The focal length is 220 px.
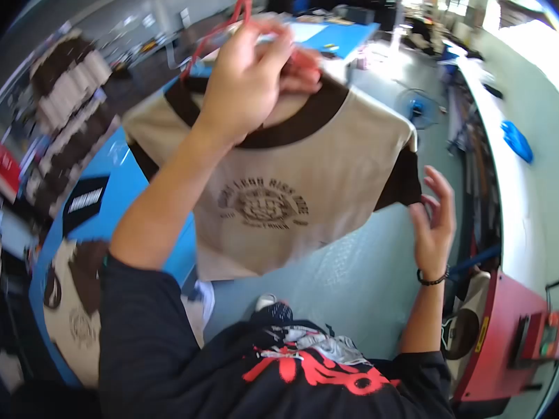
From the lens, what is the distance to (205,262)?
68.6 cm

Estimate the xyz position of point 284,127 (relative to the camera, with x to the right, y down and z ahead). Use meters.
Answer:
(0.006, -0.099, 0.246)

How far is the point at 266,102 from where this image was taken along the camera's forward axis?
0.158 meters

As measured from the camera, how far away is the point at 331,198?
34.1cm

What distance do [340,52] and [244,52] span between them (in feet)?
5.927

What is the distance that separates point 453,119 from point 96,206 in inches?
138.35

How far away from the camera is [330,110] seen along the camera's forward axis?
21.7 centimetres

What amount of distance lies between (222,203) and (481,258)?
1.798m

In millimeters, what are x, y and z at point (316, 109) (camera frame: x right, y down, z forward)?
(41, -112, 221)

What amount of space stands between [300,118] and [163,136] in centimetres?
18.3

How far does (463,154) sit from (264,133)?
242.2 centimetres

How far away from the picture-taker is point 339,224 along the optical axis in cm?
42.3

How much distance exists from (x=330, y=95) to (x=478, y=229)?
1742mm

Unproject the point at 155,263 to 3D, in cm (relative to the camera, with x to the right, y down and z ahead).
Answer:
(-15.2, 6.6, 22.6)

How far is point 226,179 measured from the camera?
33.9 centimetres

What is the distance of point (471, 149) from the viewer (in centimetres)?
152.0

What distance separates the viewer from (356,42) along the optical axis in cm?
160.5

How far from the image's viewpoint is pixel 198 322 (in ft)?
2.184
